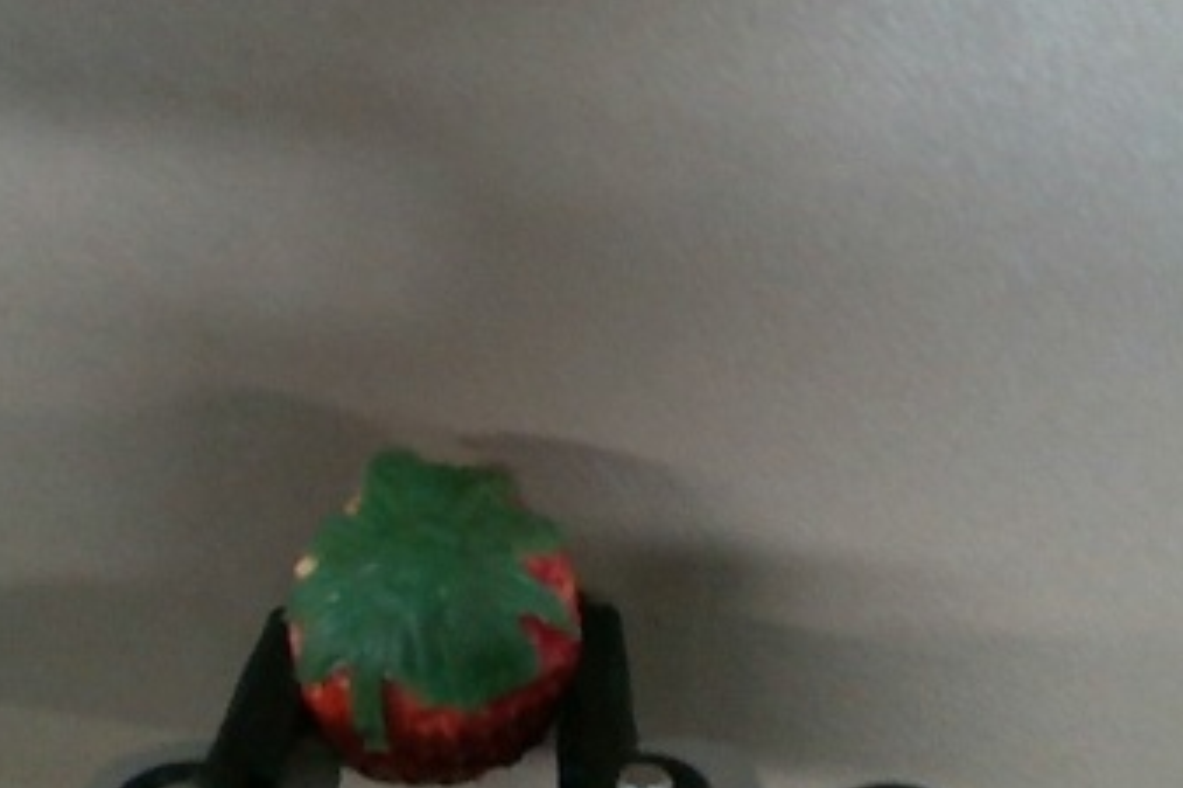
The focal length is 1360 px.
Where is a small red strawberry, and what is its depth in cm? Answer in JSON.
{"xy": [432, 607], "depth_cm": 13.2}
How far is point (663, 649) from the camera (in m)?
0.156
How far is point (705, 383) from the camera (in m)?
0.149
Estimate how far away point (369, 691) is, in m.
0.130
